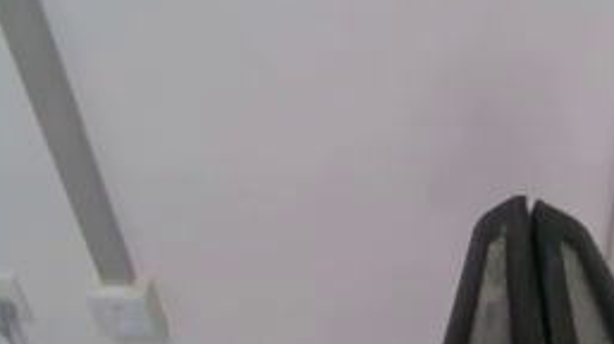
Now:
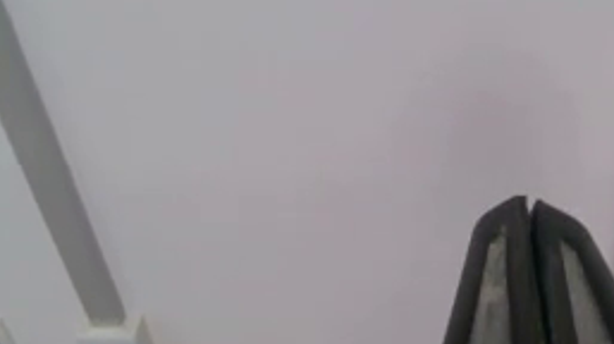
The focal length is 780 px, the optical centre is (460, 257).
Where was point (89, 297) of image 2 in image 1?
[102, 258]
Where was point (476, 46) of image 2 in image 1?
[476, 16]
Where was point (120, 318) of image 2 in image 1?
[130, 278]
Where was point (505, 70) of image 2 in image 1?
[503, 39]
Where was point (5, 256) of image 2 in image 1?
[23, 216]
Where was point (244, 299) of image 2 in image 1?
[251, 262]
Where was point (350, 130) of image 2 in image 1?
[355, 95]
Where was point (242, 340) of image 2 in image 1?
[248, 303]
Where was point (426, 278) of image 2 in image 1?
[425, 243]
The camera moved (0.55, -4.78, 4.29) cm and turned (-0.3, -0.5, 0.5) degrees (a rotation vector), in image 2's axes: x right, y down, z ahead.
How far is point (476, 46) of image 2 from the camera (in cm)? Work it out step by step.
Match in image 1: (476, 16)
Lens distortion: small
Corrected for the turn = (476, 16) rotated by (0.3, 0.5, -0.5) degrees = (481, 11)
Disparity in y = 11 - 46 = -35 px
Pixels from centre = 11 - 257 = -246 px
Depth = (focal length · move down - pixels from centre · move ahead) / disparity = (780 · (-4.78) - (-246) · 4.29) / (-35) = (-3728.4 - (-1055.34)) / (-35) = -2673.06 / (-35) = 76.4 cm
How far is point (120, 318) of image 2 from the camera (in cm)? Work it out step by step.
Match in image 1: (130, 278)
Lens distortion: small
Corrected for the turn = (130, 278) rotated by (0.3, 0.5, -0.5) degrees = (138, 277)
Disparity in y = 277 - 318 = -41 px
Pixels from centre = 277 - 257 = 20 px
Depth = (focal length · move down - pixels from centre · move ahead) / disparity = (780 · (-4.78) - 20 · 4.29) / (-41) = (-3728.4 - 85.8) / (-41) = -3814.2 / (-41) = 93.0 cm
